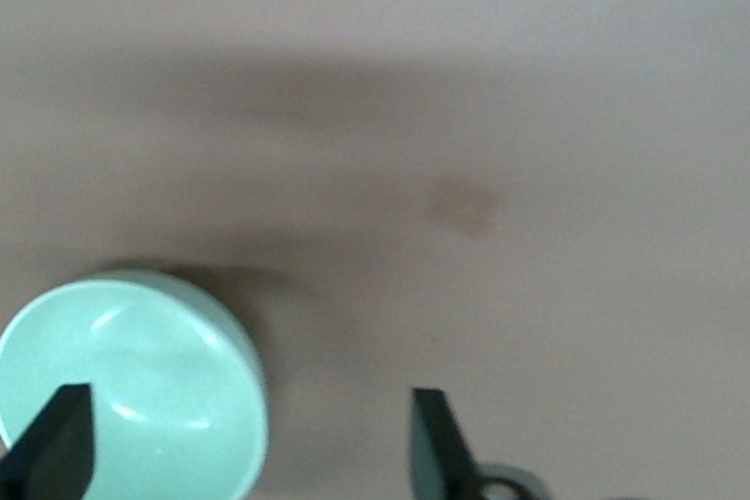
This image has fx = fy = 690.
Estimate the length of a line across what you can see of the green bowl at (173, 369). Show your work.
Actual size ~ 13.0 cm
Edge pixels: (35, 299), (240, 499)
Size in the image = sqrt((240 - 35)**2 + (499 - 299)**2) = 286 px
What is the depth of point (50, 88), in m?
0.34
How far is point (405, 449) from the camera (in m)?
0.36
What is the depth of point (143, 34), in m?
0.32
